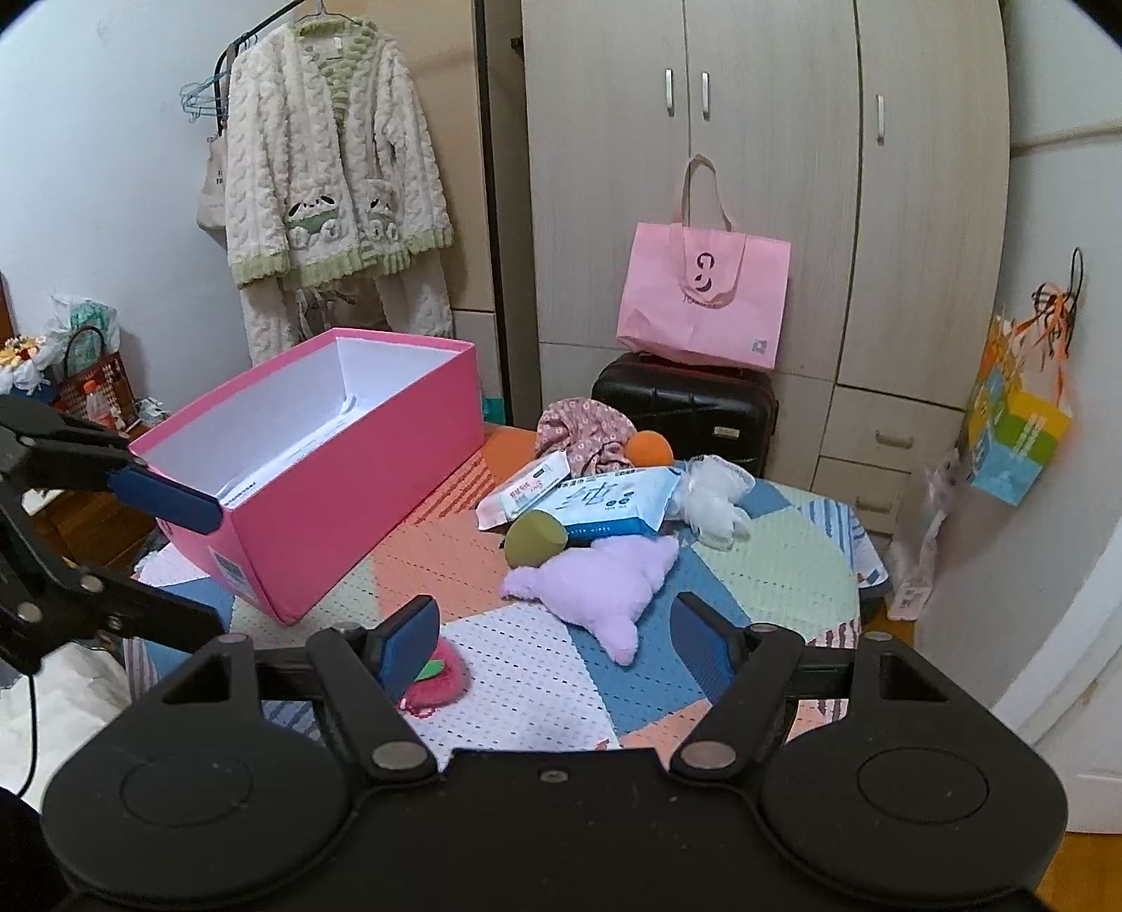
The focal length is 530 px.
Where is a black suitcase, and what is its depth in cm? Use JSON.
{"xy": [688, 414], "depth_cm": 94.9}
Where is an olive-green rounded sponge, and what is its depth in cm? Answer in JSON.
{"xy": [537, 537], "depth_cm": 35.7}
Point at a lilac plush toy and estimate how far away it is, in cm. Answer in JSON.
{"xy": [597, 583], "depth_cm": 32.5}
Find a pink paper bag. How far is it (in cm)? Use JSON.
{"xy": [702, 299], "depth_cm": 92.2}
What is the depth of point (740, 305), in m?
0.894
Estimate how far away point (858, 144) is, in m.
0.723
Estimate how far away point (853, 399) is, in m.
1.019
